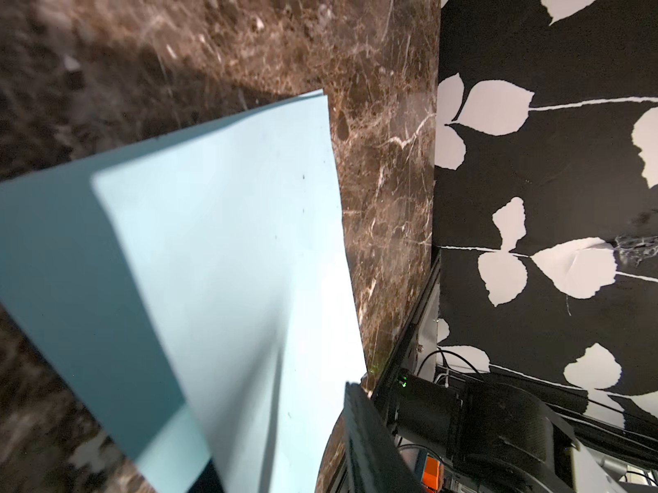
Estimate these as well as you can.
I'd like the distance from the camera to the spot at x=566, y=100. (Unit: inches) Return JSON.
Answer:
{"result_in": 16.3}
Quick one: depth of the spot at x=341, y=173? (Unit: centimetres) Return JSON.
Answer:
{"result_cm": 18.1}
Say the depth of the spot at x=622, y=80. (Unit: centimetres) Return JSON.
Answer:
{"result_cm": 38.4}
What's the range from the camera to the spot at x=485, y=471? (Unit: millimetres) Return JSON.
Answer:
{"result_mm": 241}
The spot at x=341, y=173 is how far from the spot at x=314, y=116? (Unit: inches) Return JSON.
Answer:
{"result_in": 1.7}
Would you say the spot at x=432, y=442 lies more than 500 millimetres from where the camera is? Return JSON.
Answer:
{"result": false}
